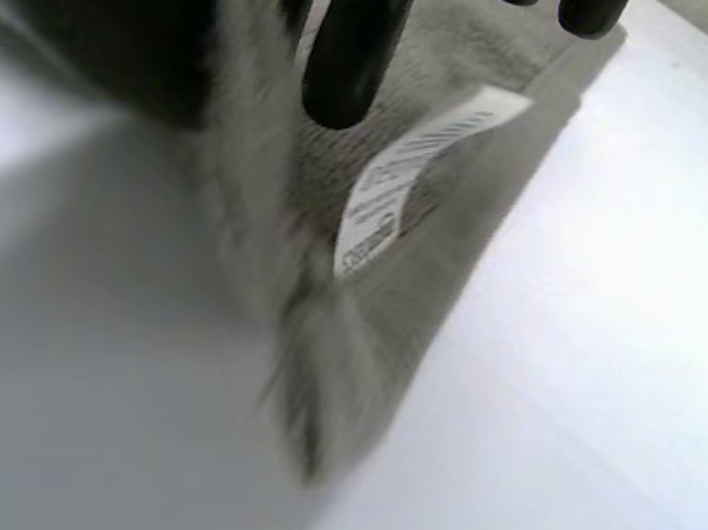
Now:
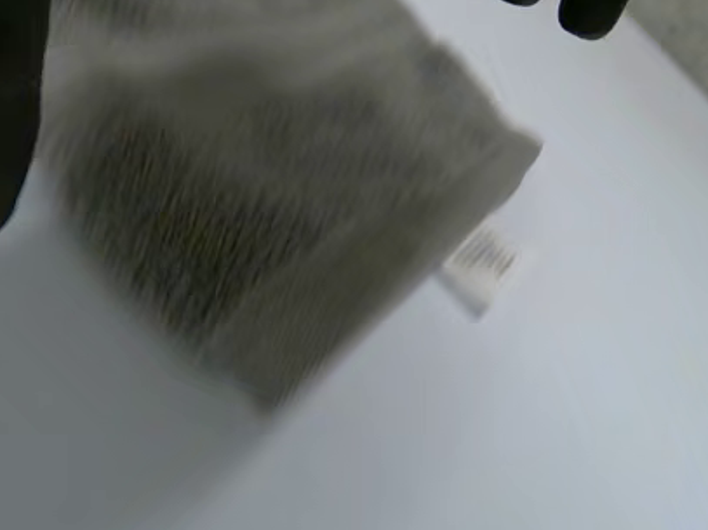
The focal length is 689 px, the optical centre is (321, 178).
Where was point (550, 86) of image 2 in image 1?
[658, 99]
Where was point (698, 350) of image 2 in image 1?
out of view
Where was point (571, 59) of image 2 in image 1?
[660, 68]
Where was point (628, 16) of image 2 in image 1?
[677, 15]
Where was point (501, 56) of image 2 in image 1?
[607, 77]
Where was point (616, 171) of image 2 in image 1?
out of view
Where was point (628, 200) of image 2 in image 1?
out of view
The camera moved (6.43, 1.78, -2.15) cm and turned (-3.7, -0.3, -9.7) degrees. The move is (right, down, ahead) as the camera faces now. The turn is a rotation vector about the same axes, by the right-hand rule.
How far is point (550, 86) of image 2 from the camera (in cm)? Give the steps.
Match in image 1: (658, 99)
Lens distortion: small
With the camera's turn undone = (658, 99) rotated by (3.7, 0.3, 9.7) degrees = (677, 113)
Disparity in x = 677 - 550 = 127 px
Pixels from centre = 677 - 321 = 356 px
Depth = (focal length · move right - pixels from centre · move ahead) / disparity = (689 · 6.43 - 356 · (-2.15)) / 127 = (4430.27 - (-765.4)) / 127 = 5195.67 / 127 = 40.9 cm
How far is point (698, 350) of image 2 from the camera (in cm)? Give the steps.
Match in image 1: out of view, so can't triangulate
Depth ≈ 31.9 cm
